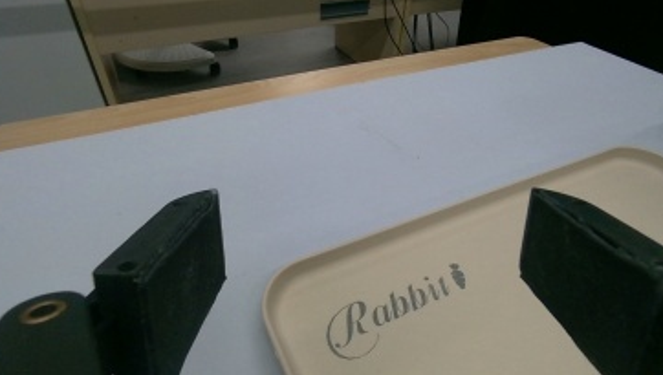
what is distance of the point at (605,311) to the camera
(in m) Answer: 0.073 meters
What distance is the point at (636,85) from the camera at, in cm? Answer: 49.7 centimeters
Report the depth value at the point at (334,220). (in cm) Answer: 29.2 centimeters
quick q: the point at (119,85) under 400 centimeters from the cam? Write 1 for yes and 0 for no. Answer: 1
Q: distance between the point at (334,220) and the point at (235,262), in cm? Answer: 7.7 centimeters
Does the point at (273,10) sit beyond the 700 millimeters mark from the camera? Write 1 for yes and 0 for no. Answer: 1
